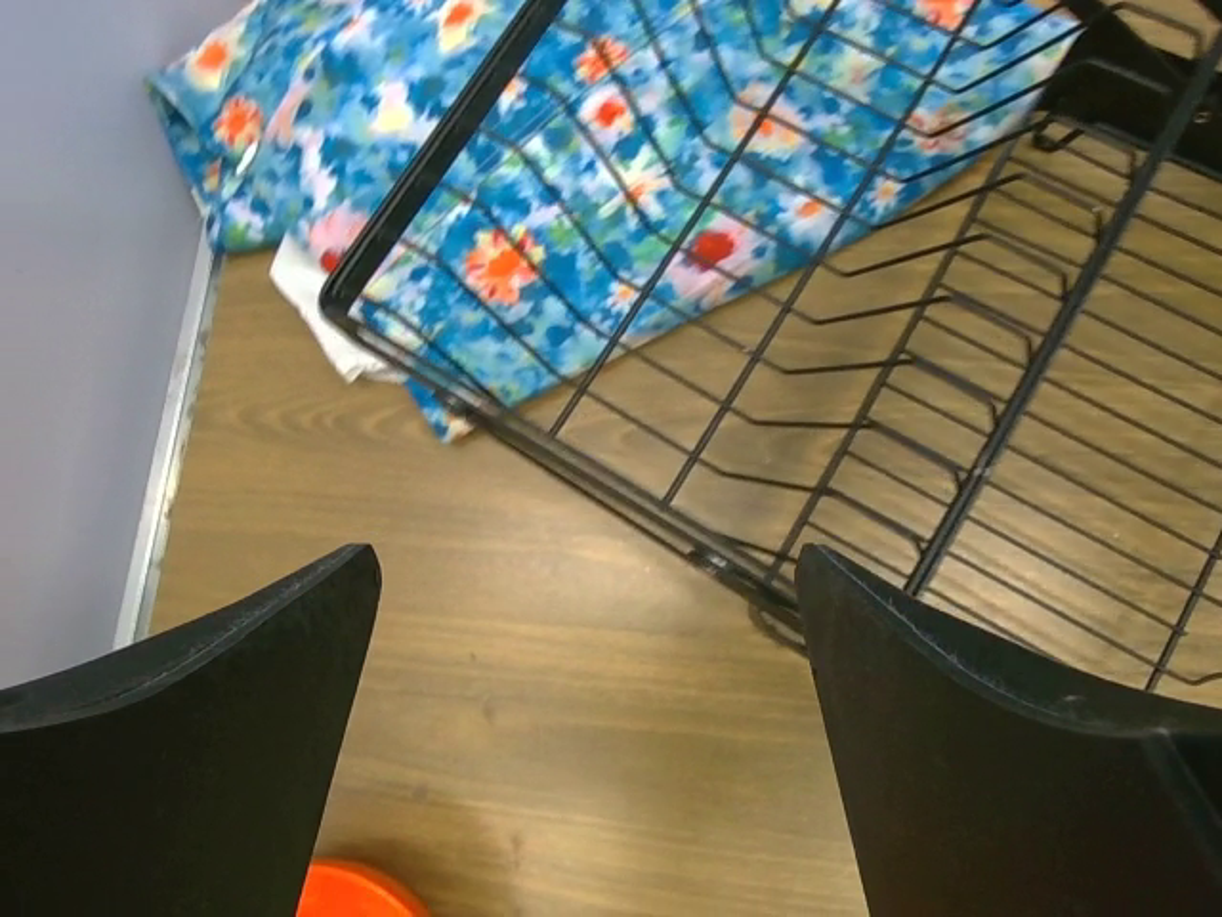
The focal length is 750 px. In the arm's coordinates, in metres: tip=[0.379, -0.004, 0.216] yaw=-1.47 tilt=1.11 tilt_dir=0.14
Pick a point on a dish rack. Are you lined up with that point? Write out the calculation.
Dish rack: at (863, 402)
Going straight down, the gripper lands at: (634, 607)
Gap right in the picture ≈ 0.103 m
Gap up in the picture ≈ 0.088 m
Picture right, in the arm's axes = (cos(yaw), sin(yaw)) = (cos(-1.47), sin(-1.47)) = (0.101, -0.995)
Picture up, in the arm's axes = (-sin(yaw), cos(yaw)) = (0.995, 0.101)
Move = gap right × picture right + gap up × picture up = 0.103 × (0.101, -0.995) + 0.088 × (0.995, 0.101) = (0.098, -0.094) m
New position = tip + move = (0.379, -0.004) + (0.098, -0.094) = (0.477, -0.098) m
Distance to move = √(0.098² + (-0.094)²) = 0.136 m
Lined up (within 0.02 m)? 0.136 ≥ 0.02, so no
